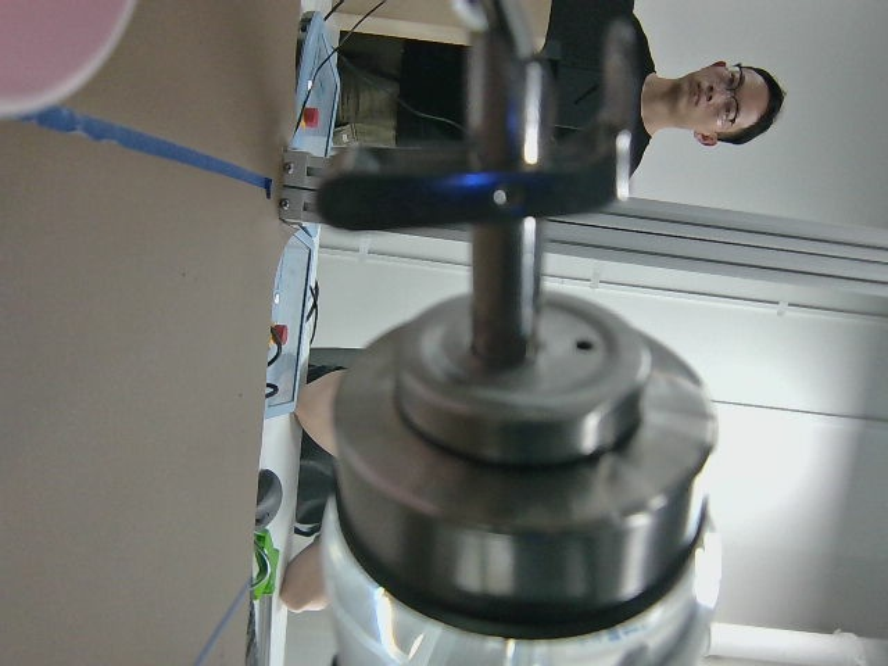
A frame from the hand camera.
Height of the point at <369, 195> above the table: 0.152 m.
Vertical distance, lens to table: 0.172 m.
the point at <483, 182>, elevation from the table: 0.176 m.
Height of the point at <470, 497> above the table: 0.182 m.
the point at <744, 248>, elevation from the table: 0.437 m.
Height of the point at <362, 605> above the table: 0.160 m.
